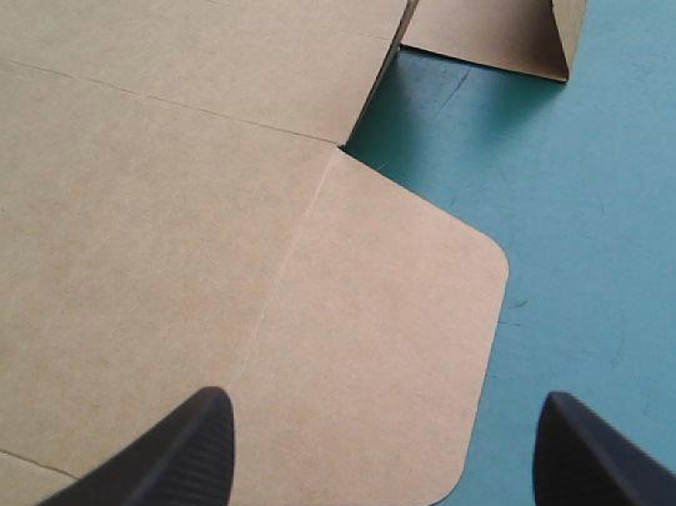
| sideways move to the box at (x=367, y=362) | Left by 0.6 cm. |
| remaining end effector advance to the box at (x=367, y=362) | 12.7 cm. |
